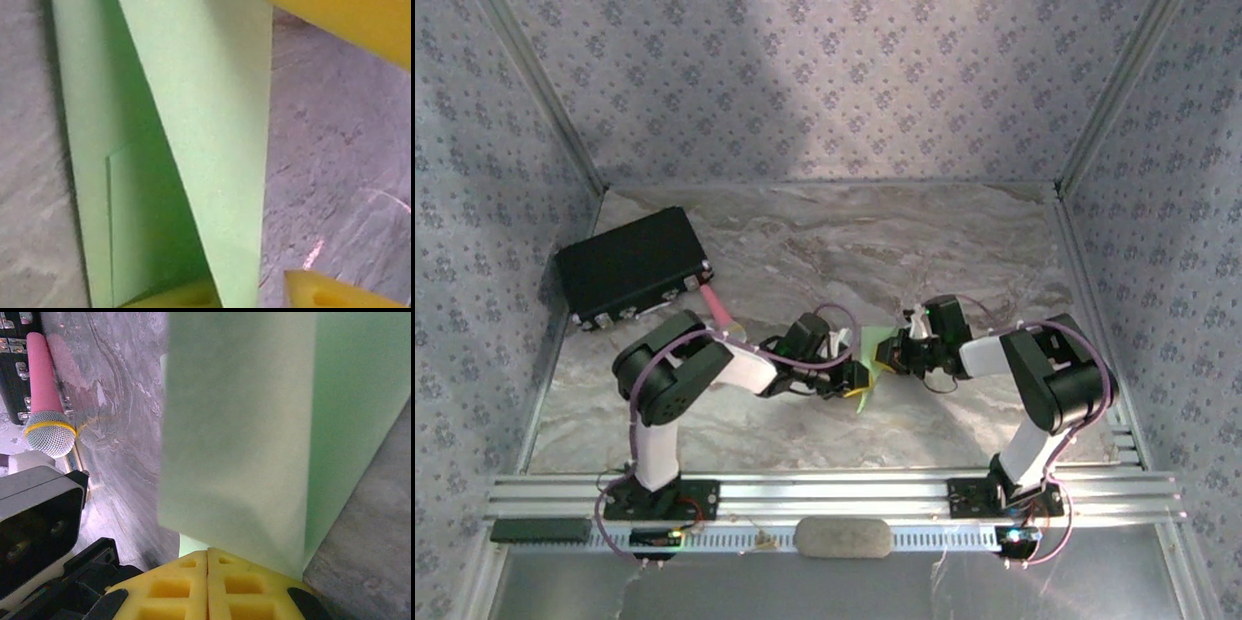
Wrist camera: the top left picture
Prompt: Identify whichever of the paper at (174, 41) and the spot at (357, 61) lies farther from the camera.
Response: The spot at (357, 61) is further away.

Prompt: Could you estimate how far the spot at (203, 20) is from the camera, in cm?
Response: The camera is 7.1 centimetres from the spot at (203, 20).

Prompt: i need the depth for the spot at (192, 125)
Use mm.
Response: About 74 millimetres from the camera.

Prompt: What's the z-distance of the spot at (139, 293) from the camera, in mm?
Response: Approximately 83 millimetres.

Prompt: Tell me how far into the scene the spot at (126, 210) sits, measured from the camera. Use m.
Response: Around 0.075 metres.

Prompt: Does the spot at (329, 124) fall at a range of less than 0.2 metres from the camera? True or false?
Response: True.

